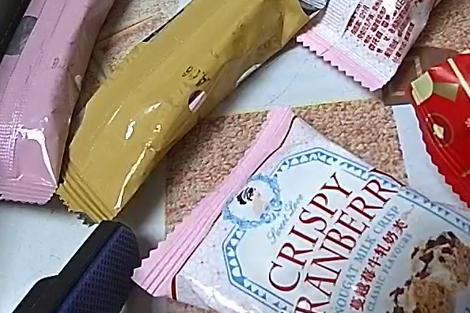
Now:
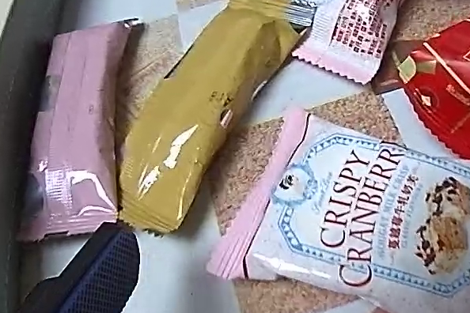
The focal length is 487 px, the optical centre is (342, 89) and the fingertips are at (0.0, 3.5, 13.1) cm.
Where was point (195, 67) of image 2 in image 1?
[178, 34]
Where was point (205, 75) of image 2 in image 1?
[186, 45]
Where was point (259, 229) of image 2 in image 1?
[200, 247]
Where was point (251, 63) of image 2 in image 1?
[242, 41]
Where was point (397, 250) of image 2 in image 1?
out of view
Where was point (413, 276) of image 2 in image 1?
out of view
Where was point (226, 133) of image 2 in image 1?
[197, 117]
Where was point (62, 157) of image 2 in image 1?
[14, 110]
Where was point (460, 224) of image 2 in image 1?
[448, 294]
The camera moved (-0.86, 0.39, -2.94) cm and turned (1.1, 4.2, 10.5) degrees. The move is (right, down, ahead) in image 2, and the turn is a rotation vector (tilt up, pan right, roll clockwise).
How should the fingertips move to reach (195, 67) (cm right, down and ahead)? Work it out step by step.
Same point in image 1: (178, 34)
Lens distortion: small
Without the rotation = (178, 34) rotated by (-1.1, -4.2, -10.5) degrees = (131, 77)
Disparity in x = 131 − 195 = -64 px
Pixels from centre = 131 − 342 = -211 px
Depth = (focal length × move right − pixels from centre × move ahead) ÷ disparity = (487 × (-0.86) − (-211) × (-2.94)) ÷ (-64) = (-418.82 − 620.34) ÷ (-64) = -1039.16 ÷ (-64) = 16.2 cm
Right of the camera ≈ -5.1 cm
Down from the camera ≈ -0.7 cm
Offset = (right, down, depth) − fingertips = (-5.1, -0.7, 16.2) − (0.0, 3.5, 13.1) = (-5.1, -4.2, 3.1) cm
Between the fingers? no
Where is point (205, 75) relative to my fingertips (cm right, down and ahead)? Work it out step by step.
Same point in image 1: (186, 45)
Lens distortion: small
Without the rotation = (186, 45) rotated by (-1.1, -4.2, -10.5) degrees = (141, 87)
Disparity in x = 141 − 205 = -64 px
Pixels from centre = 141 − 342 = -201 px
Depth = (focal length × move right − pixels from centre × move ahead) ÷ disparity = (487 × (-0.86) − (-201) × (-2.94)) ÷ (-64) = (-418.82 − 590.94) ÷ (-64) = -1009.76 ÷ (-64) = 15.8 cm
Right of the camera ≈ -4.6 cm
Down from the camera ≈ -0.5 cm
Offset = (right, down, depth) − fingertips = (-4.6, -0.5, 15.8) − (0.0, 3.5, 13.1) = (-4.6, -4.0, 2.7) cm
Between the fingers? no
